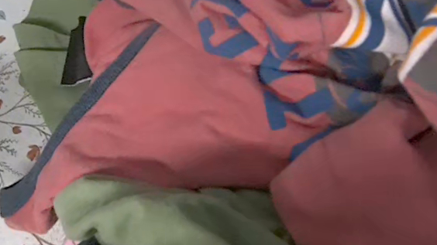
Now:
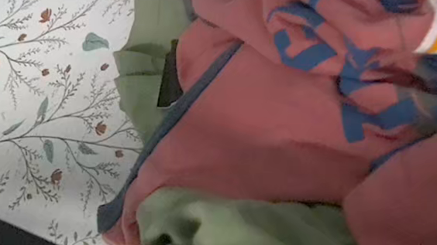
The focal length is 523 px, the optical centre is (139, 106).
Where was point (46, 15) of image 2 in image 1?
out of view
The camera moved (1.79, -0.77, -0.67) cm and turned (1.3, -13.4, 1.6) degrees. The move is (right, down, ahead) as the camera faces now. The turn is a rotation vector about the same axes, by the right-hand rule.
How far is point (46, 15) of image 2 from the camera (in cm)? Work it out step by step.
In image 1: out of view, so can't triangulate
Depth ≈ 52.6 cm
